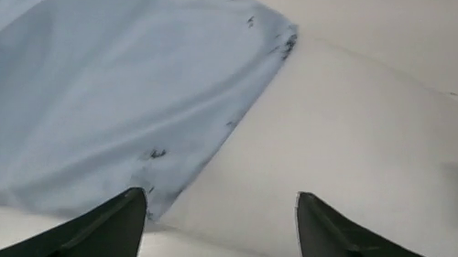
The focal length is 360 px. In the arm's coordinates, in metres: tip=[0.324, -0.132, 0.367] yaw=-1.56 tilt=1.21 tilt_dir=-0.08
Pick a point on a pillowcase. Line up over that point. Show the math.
Pillowcase: at (96, 91)
Where the gripper would land: (169, 250)
Gap right in the picture ≈ -0.086 m
Gap up in the picture ≈ 0.133 m
Picture right, in the arm's axes = (cos(yaw), sin(yaw)) = (cos(-1.56), sin(-1.56)) = (0.011, -1.000)
Picture up, in the arm's axes = (-sin(yaw), cos(yaw)) = (1.000, 0.011)
Move = gap right × picture right + gap up × picture up = -0.086 × (0.011, -1.000) + 0.133 × (1.000, 0.011) = (0.132, 0.087) m
New position = tip + move = (0.324, -0.132) + (0.132, 0.087) = (0.456, -0.045) m
Distance to move = √(0.132² + 0.087²) = 0.158 m
Lined up already (within 0.02 m)? 0.158 ≥ 0.02, so no
